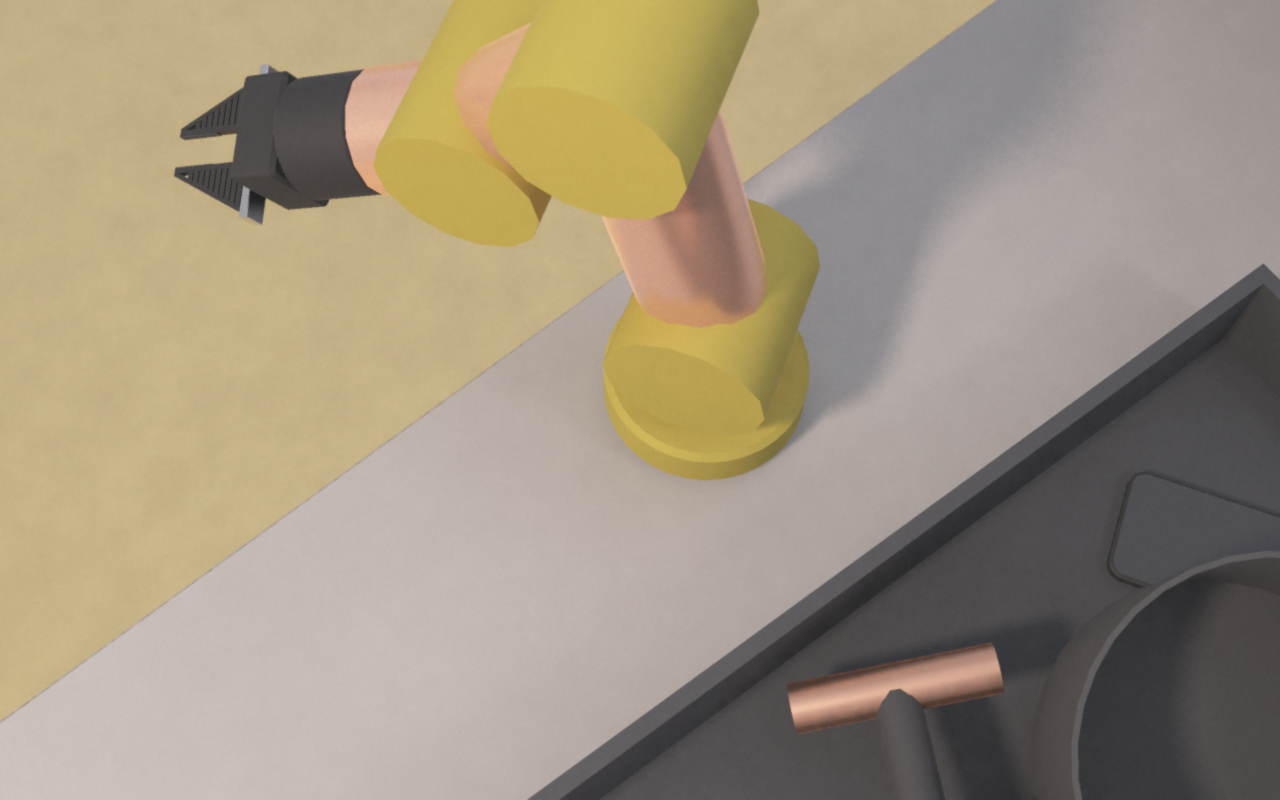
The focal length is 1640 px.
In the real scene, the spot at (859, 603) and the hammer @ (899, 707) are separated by 0.093 metres, point to point.
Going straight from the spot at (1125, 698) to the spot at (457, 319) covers 1.149 metres.
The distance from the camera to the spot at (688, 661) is 0.930 metres.
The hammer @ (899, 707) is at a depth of 0.850 metres.
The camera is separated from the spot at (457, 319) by 1.889 metres.
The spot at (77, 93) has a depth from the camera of 2.013 metres.
